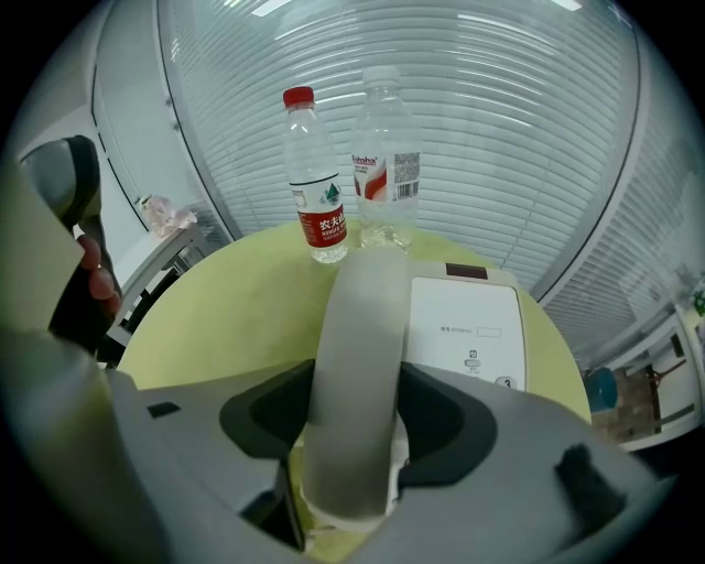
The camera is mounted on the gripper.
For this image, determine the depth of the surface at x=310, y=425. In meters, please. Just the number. 0.078
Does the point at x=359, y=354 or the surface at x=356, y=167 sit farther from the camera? surface at x=356, y=167
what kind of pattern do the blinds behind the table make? thin horizontal stripes
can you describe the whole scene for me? it's a fisheye view of an indoor space with a round yellow-green table in front of glass panels with white blinds. two clear plastic bottles, one with a red cap and one with a white cap, stand near the back of the table beside a flat white device. a gripper in the foreground has a long whitish object between its jaws, and someone's fingers show at the left around a dark object.
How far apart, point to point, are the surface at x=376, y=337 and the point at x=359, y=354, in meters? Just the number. 0.013
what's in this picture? a gripper is holding a pale, curved object over a round yellow-green table with two plastic bottles and a white device on it.
